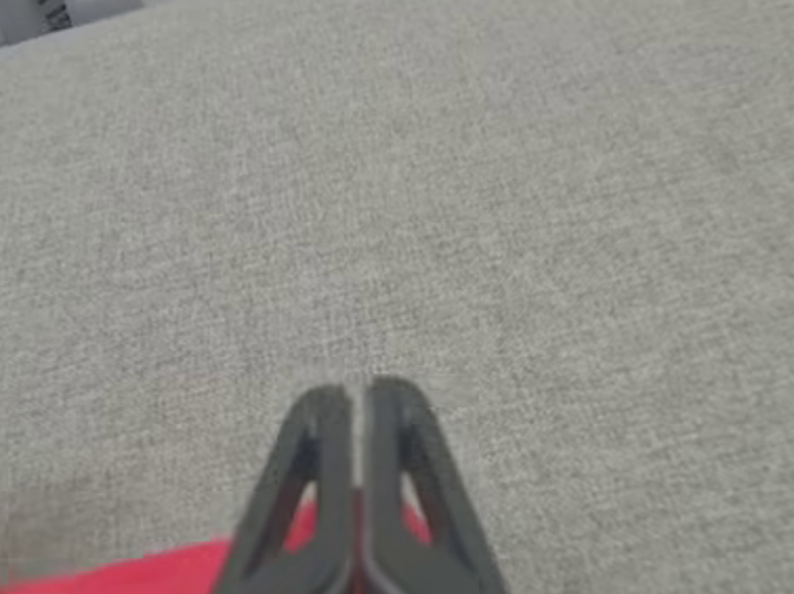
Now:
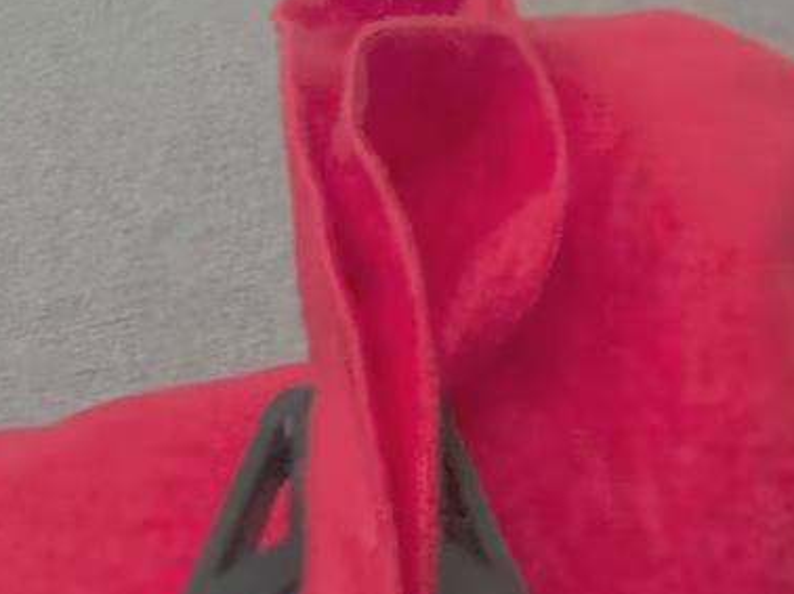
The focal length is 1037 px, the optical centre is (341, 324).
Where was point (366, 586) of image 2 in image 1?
moved
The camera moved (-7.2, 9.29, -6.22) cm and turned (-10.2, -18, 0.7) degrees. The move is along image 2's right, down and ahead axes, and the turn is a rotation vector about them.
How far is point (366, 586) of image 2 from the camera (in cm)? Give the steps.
Match in image 1: it moved, so can't triangulate
Depth by eye ~ 7.5 cm
